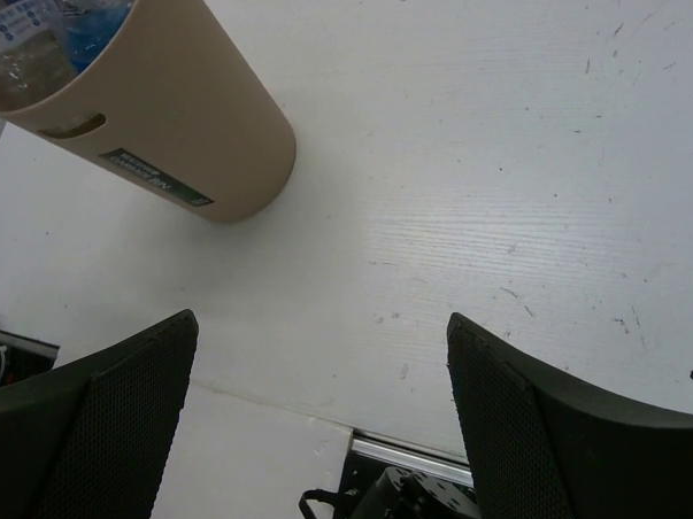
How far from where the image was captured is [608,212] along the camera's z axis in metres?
0.38

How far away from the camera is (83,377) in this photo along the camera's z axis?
89 mm

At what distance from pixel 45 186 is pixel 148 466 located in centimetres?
72.8

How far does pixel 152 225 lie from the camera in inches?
22.56

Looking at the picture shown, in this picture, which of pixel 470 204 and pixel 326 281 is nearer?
pixel 470 204

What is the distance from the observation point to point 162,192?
0.43 m

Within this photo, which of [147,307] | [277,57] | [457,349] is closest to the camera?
[457,349]

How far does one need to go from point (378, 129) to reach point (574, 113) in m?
0.19

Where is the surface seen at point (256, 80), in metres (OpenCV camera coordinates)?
(-0.092, -0.183, 0.463)

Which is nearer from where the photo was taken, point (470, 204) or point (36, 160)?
point (470, 204)

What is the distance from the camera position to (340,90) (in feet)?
1.73

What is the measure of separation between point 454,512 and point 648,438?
23.5 centimetres

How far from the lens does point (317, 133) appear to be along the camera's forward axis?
52.0 cm

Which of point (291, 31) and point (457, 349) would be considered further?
point (291, 31)

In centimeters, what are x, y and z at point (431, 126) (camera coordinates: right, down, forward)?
(8.7, -13.6, 46.8)

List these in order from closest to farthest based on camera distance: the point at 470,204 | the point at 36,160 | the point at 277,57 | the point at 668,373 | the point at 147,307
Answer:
1. the point at 668,373
2. the point at 470,204
3. the point at 147,307
4. the point at 277,57
5. the point at 36,160

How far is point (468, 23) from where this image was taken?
491mm

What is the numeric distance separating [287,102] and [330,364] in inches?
12.63

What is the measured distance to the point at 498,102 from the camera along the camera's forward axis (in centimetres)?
44.9

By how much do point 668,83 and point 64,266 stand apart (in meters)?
0.72

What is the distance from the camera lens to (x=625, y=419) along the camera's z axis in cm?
6.4

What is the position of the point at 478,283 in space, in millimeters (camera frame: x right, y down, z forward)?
(117, 21, 402)

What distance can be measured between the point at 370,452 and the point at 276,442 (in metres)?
0.09
